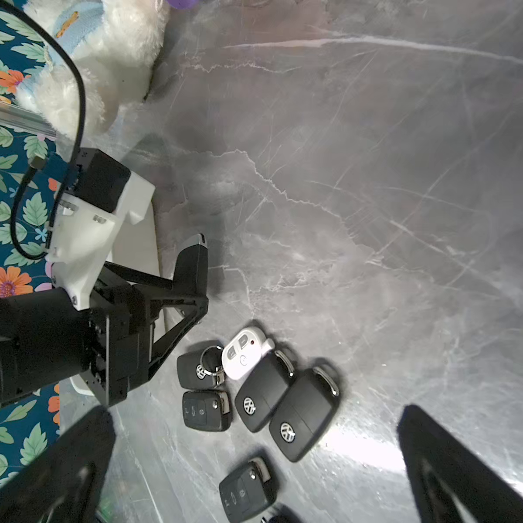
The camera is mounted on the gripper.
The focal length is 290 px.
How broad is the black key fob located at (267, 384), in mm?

33 millimeters

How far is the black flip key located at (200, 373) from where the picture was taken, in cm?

28.3 centimeters

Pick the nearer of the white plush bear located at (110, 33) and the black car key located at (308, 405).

The black car key

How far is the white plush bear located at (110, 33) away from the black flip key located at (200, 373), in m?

0.334 meters

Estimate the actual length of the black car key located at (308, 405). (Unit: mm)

66 millimeters

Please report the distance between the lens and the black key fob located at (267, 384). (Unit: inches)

9.1 inches

